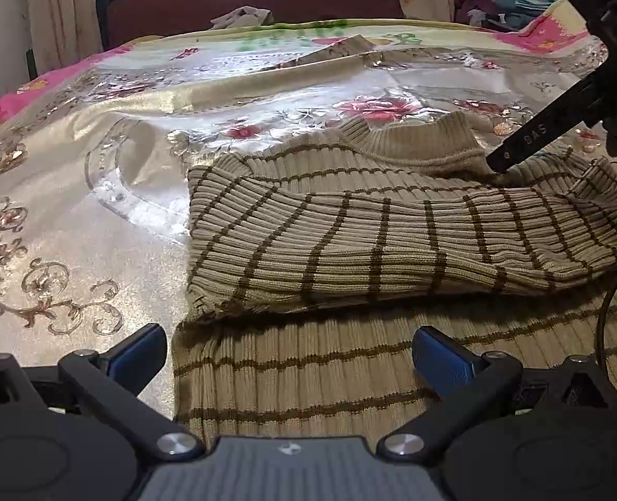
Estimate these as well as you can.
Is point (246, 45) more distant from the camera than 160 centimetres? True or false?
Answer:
false
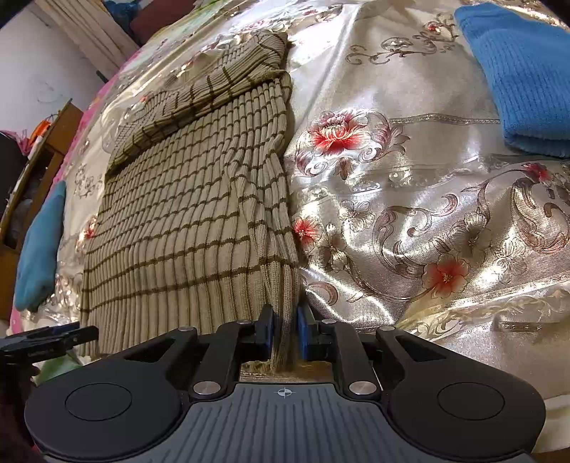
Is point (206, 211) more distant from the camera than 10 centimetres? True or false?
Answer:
true
